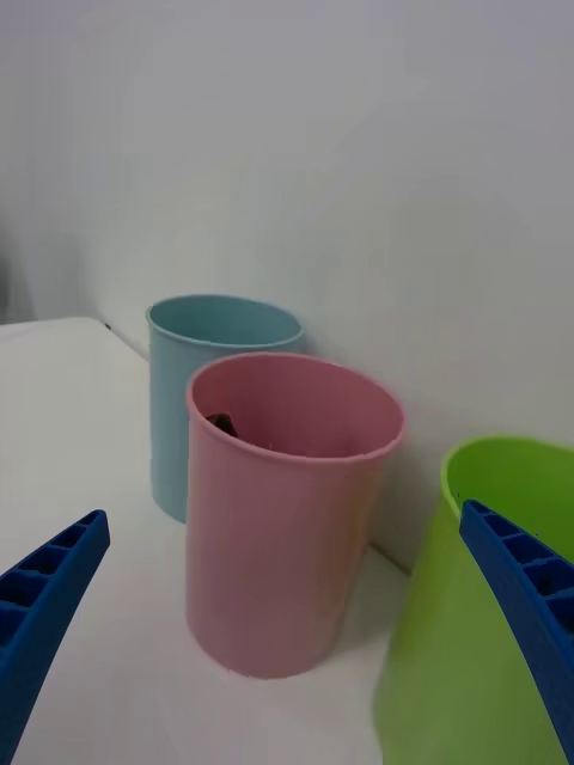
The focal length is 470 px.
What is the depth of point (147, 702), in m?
0.353
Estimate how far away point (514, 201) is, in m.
0.349
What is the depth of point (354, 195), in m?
0.457
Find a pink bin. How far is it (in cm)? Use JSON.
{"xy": [278, 534], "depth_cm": 31.2}
